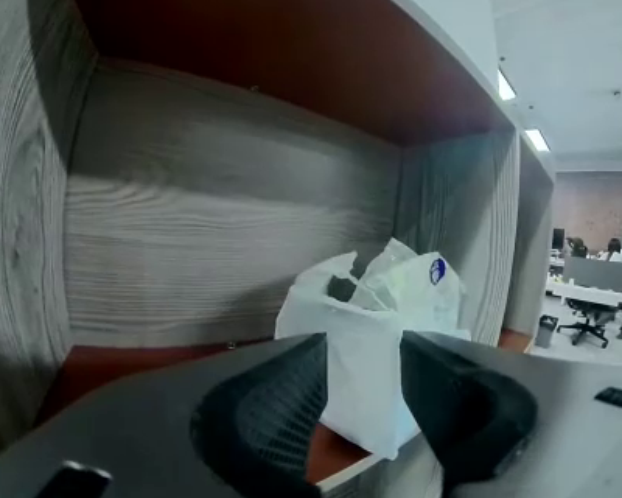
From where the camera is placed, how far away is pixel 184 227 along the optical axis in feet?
0.554

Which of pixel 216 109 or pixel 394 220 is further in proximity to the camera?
pixel 394 220

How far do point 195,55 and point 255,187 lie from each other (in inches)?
4.13

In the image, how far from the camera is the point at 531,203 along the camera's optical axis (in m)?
0.289

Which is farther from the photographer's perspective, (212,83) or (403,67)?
(212,83)

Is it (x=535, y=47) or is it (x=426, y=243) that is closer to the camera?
(x=426, y=243)

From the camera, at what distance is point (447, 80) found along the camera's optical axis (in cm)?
10.3

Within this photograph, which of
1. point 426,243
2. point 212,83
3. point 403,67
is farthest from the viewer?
point 426,243

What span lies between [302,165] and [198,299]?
0.138 metres

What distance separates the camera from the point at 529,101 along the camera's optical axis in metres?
1.823

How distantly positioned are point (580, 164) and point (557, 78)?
2560 mm

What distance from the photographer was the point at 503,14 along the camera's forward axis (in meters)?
0.891

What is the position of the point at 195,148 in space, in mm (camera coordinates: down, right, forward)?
(-70, -88, 160)

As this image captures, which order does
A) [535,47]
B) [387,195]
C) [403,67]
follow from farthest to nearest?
[535,47] → [387,195] → [403,67]

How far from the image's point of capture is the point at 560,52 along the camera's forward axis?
0.907m

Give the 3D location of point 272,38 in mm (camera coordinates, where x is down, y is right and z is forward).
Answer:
(-111, -27, 98)

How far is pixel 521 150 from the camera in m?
0.164

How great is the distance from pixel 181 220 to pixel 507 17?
256.8cm

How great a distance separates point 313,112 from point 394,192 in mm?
129

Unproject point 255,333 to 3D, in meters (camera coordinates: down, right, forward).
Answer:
(0.074, -0.049, 0.207)

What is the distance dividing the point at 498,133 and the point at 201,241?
0.854ft

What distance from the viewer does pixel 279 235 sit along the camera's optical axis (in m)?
0.202

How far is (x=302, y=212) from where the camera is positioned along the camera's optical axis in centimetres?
20.8
